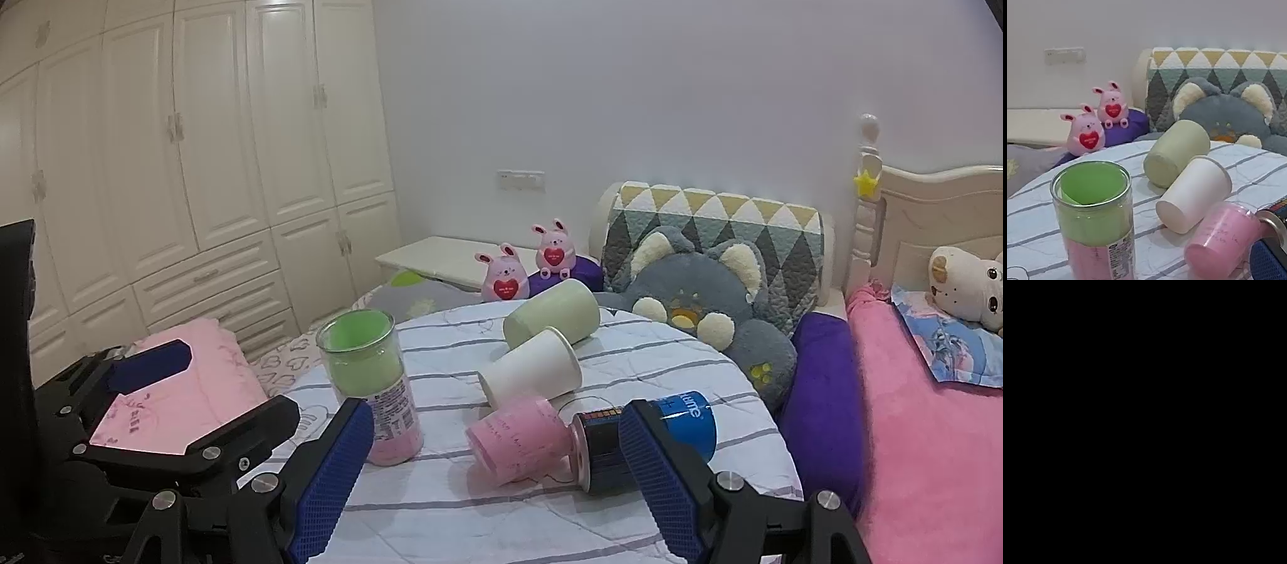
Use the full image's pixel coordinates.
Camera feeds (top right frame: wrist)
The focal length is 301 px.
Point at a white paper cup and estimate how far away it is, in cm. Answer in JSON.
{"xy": [1194, 194], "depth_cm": 35.9}
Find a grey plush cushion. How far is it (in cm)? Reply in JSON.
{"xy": [1228, 116], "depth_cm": 97.7}
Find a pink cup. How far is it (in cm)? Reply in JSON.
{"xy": [1219, 240], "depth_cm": 28.0}
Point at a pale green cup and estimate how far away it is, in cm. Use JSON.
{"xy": [1175, 150], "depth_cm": 45.1}
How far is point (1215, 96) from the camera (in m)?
1.020
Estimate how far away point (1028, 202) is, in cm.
45.4
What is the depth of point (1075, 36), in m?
1.449
